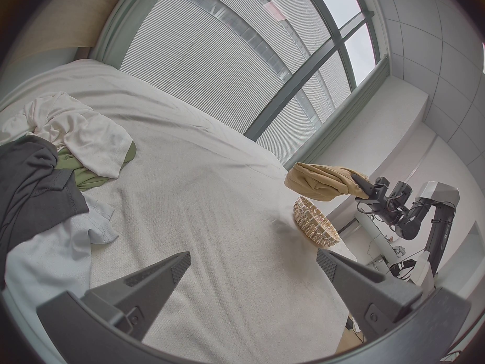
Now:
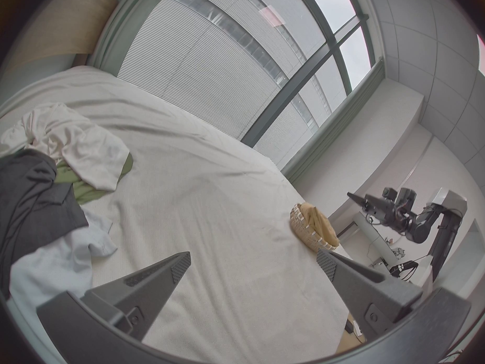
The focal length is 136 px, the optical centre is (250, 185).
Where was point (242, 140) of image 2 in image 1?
[244, 134]
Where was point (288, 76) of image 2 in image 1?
[291, 71]
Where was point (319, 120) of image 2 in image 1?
[322, 116]
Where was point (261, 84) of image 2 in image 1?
[264, 78]
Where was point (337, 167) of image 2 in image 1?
[339, 164]
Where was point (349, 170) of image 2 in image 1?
[352, 166]
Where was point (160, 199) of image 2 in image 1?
[164, 187]
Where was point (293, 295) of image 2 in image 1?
[297, 287]
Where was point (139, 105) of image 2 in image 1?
[142, 96]
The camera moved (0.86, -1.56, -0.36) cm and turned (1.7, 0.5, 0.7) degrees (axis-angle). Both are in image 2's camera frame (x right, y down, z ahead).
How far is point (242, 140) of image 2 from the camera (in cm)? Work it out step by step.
In image 1: (244, 134)
Lens distortion: small
With the camera's turn undone = (244, 134) rotated by (-1.7, -0.5, -0.7) degrees = (242, 139)
Shift in y = 139 − 140 = -1 px, too small to triangulate
Depth by eye ≈ 149.2 cm
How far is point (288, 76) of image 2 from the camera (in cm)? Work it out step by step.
In image 1: (291, 71)
Lens distortion: too large to triangulate
Depth by eye ≈ 117.3 cm
